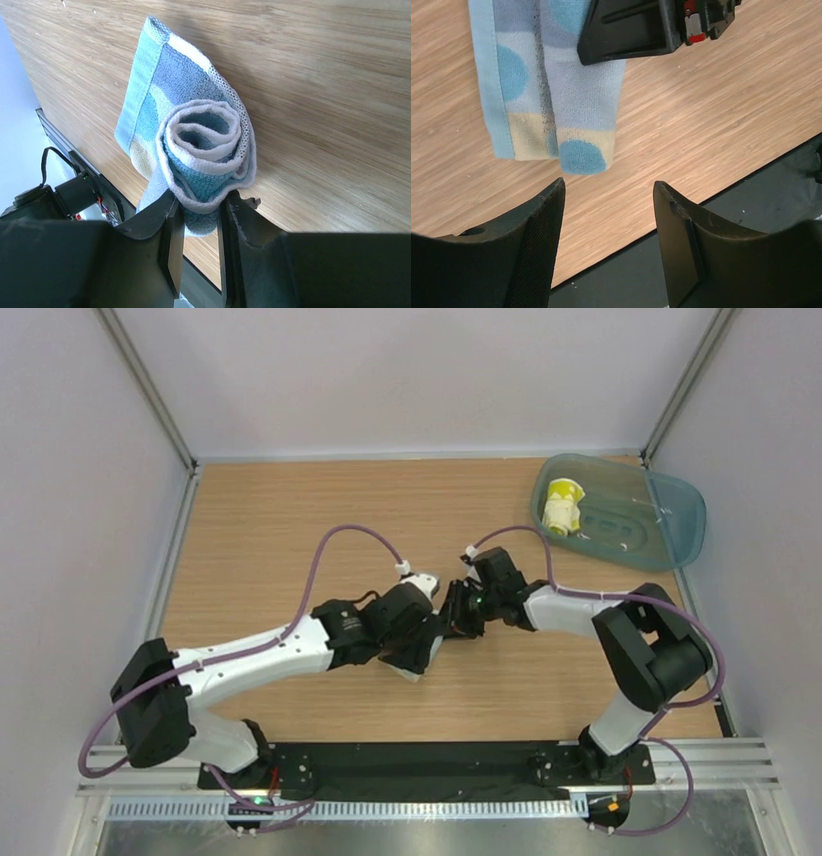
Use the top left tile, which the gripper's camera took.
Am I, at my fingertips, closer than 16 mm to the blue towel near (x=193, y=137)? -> no
